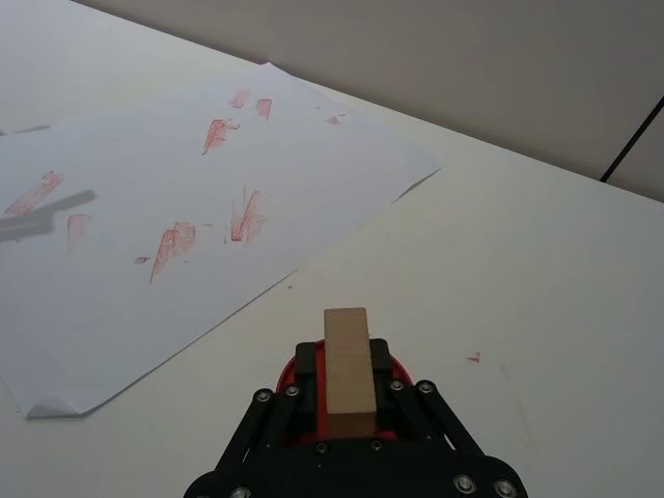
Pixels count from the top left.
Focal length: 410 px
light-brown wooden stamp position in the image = (348, 369)
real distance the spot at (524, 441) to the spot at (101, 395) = 20.1 centimetres
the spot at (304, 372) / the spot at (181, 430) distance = 7.0 centimetres
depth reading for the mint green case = not in this picture
